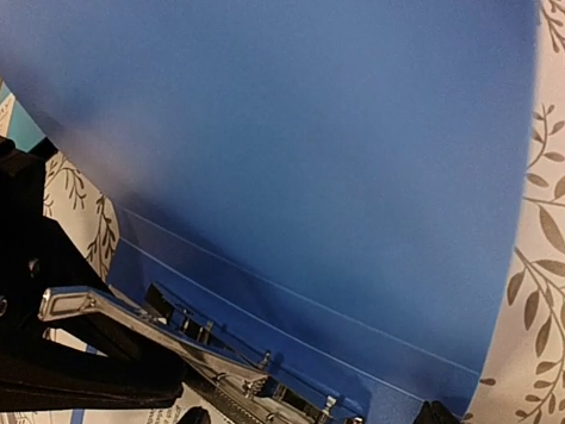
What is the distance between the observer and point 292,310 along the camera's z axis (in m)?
0.115

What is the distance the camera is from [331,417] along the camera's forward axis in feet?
0.346

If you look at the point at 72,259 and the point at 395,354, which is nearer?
the point at 395,354

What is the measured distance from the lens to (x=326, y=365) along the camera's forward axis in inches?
4.37

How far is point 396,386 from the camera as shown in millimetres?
99

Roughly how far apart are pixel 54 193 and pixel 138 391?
0.175 metres

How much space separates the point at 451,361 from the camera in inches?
3.47

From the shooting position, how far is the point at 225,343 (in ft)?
0.429

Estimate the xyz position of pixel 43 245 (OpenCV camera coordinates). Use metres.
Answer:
(-0.086, 0.012, 0.128)

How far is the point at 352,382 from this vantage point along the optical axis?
0.345ft

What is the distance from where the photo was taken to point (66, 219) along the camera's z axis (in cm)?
21.9

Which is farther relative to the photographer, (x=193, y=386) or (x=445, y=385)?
(x=193, y=386)

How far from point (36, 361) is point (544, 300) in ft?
0.455

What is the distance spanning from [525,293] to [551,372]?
0.022 m

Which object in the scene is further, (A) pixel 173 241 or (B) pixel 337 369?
(A) pixel 173 241

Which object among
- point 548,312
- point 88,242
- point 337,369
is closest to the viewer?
point 548,312

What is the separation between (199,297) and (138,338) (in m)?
0.027

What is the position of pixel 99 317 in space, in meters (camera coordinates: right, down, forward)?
(-0.062, 0.035, 0.125)

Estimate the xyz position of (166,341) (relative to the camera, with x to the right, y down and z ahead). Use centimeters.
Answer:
(-3.5, 3.9, 11.5)

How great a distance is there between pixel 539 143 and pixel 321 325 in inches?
3.13

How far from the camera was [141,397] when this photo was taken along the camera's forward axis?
113mm

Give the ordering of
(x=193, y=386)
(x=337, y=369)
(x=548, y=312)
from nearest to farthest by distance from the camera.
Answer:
(x=548, y=312)
(x=337, y=369)
(x=193, y=386)

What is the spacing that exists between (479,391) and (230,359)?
74 mm
